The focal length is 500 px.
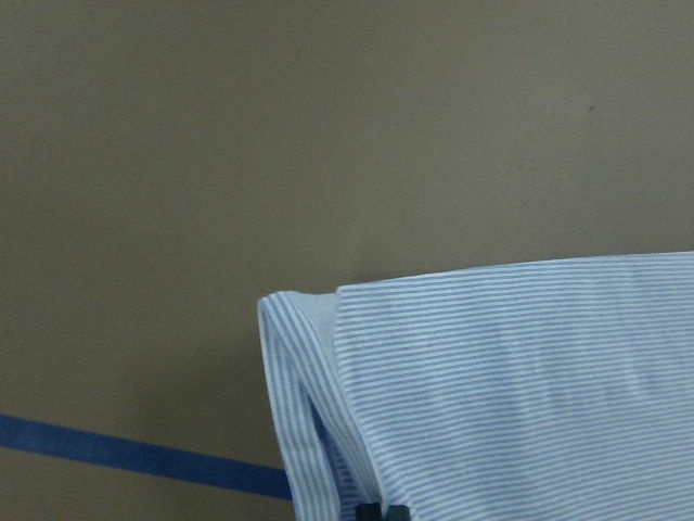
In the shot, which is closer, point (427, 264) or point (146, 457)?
point (146, 457)

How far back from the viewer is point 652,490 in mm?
229

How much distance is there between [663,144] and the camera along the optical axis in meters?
0.28

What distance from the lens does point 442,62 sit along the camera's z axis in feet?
0.82

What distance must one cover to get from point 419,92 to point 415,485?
0.17m

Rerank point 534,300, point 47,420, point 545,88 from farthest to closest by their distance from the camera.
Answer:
point 545,88, point 534,300, point 47,420

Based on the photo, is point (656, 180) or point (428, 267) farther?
point (656, 180)

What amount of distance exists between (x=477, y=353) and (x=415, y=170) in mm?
86

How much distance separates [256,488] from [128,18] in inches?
7.72

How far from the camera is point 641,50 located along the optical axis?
29.2 centimetres

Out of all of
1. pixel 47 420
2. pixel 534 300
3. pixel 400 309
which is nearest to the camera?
pixel 47 420

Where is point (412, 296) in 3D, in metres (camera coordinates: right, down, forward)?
(0.028, 0.014, 0.216)

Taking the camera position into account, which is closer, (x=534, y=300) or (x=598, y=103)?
(x=534, y=300)

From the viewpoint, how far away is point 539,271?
23.8 cm

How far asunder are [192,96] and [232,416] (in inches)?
5.17

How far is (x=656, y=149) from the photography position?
0.912 ft

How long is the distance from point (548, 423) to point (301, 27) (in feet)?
0.69

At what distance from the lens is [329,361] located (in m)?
0.17

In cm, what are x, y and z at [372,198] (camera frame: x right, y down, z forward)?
(1.1, -2.9, 22.4)

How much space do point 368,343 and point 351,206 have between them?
6.0cm

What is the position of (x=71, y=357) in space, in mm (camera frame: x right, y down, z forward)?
(-98, 33, 178)

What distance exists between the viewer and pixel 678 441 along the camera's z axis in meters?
0.24

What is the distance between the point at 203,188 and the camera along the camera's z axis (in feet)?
0.67
